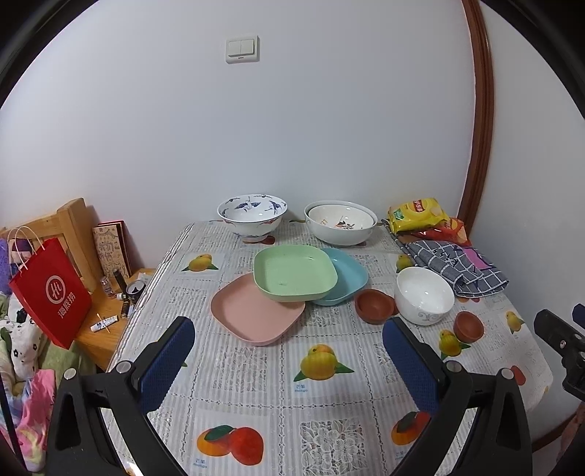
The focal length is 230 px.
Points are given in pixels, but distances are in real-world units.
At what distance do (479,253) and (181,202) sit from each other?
923mm

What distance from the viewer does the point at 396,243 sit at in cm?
58.9

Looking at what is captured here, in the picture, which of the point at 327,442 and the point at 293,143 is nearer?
the point at 327,442

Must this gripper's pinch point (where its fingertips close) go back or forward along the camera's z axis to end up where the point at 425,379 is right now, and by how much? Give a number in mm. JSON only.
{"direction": "back", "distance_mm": 67}

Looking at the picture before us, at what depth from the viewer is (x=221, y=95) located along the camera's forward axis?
48.2 centimetres

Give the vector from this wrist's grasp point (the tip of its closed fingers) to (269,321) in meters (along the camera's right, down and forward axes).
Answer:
(-0.033, 0.076, 0.234)

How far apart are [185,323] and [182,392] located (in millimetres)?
242

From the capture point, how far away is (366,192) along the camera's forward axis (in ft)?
2.148

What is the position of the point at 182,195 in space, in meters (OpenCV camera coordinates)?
(-0.334, -0.185, 0.632)

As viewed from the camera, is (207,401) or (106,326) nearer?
(207,401)

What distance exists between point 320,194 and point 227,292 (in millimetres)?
415

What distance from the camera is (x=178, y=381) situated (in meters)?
0.259

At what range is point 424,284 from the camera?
39.0 cm

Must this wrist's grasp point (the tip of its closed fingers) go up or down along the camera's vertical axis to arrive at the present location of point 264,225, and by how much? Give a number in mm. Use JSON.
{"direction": "up", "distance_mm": 103}

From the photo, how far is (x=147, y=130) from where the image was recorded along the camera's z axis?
50.6cm

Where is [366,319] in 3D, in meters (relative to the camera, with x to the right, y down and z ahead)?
(0.130, 0.108, 0.352)

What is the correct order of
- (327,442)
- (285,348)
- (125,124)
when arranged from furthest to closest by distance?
(125,124) → (285,348) → (327,442)

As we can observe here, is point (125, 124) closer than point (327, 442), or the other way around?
point (327, 442)

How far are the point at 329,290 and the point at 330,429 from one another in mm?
209

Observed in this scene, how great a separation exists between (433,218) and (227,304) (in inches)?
22.65

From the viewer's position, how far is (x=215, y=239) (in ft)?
1.918

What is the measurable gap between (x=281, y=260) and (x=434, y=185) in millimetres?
610

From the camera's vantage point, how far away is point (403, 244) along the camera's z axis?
571mm

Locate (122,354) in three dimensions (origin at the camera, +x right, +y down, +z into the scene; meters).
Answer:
(-0.283, 0.168, 0.277)

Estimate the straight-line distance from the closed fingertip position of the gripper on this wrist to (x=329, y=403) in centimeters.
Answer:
20.6

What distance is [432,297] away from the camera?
37.3 cm

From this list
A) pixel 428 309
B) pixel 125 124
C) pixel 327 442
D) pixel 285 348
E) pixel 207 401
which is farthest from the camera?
pixel 125 124
